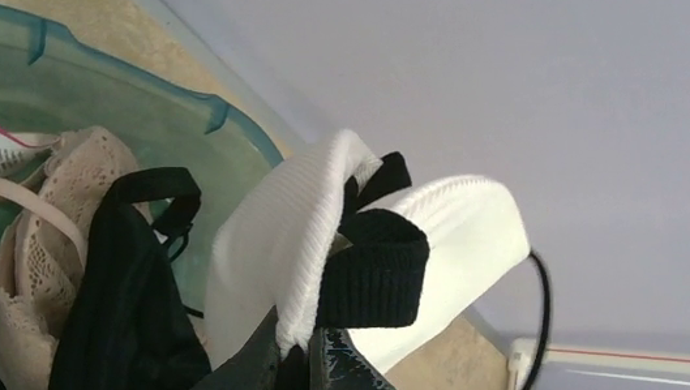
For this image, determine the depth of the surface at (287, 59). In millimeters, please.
Roughly 417 mm.
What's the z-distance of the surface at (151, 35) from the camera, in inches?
It's about 14.7 in away.
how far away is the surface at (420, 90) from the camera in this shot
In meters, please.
It's 0.410 m away.
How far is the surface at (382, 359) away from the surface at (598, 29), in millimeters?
roughly 249 mm
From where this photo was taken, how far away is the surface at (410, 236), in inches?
The camera is 5.4 in from the surface at (410, 236).
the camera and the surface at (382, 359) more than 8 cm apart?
Yep
